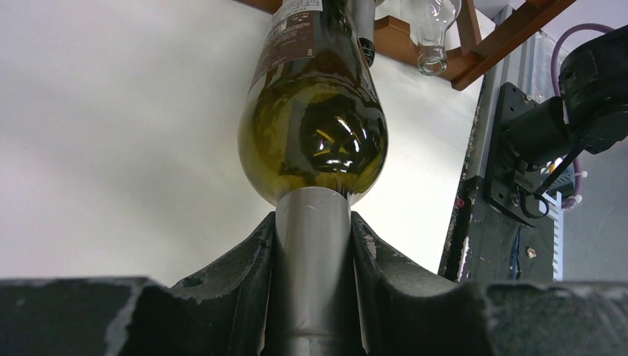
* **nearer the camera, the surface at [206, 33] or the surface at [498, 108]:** The surface at [206, 33]
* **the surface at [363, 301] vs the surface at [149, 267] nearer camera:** The surface at [363, 301]
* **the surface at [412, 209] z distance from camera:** 12 inches
